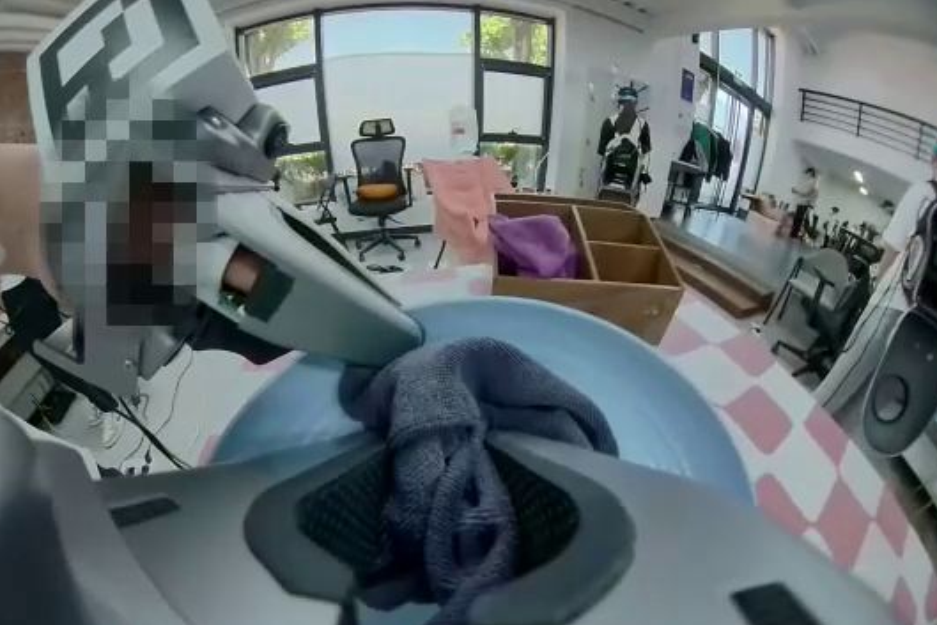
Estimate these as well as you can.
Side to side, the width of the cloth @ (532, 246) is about 5.4 centimeters.
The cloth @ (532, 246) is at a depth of 22.6 centimeters.
